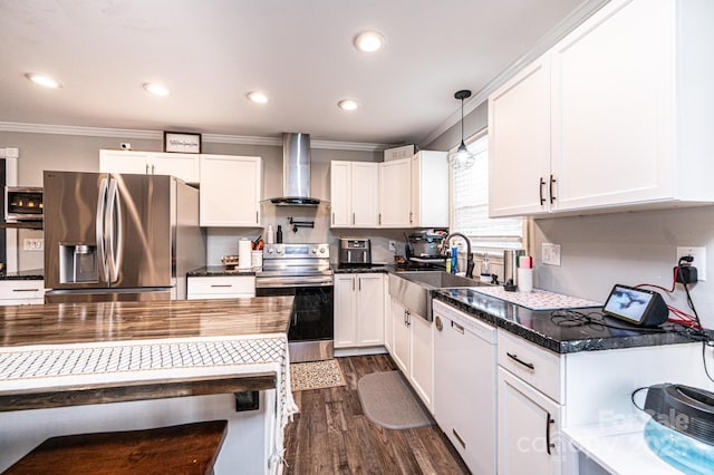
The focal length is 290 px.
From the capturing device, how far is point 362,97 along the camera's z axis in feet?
8.05

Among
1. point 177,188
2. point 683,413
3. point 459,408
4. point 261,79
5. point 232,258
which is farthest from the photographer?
point 232,258

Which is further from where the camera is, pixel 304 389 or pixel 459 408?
pixel 304 389

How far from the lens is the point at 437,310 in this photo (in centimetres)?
177

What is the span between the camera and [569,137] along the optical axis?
49.4 inches

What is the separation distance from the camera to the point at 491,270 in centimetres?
232

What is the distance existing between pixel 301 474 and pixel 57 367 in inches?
51.1

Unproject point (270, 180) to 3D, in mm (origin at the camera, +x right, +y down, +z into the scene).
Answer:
(-1034, -687, 3512)

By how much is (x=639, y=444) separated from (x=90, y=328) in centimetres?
189

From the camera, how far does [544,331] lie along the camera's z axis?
40.1 inches

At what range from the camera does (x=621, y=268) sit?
4.37ft

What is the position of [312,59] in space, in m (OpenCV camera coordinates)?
(-0.29, -1.17, 1.92)

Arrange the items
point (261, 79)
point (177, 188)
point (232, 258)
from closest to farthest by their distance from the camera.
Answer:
point (261, 79) < point (177, 188) < point (232, 258)

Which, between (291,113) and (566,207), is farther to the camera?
(291,113)

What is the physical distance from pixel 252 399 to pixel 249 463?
243mm

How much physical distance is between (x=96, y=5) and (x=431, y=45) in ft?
5.81

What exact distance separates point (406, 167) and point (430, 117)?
56cm

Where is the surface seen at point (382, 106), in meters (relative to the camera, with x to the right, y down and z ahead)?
(0.22, -1.17, 2.62)

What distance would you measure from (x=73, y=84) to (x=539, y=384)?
3.46 m

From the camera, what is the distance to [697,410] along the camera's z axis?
0.75 metres

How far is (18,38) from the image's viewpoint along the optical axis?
170 centimetres

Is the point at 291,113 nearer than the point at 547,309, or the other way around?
the point at 547,309

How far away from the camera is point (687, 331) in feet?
3.30
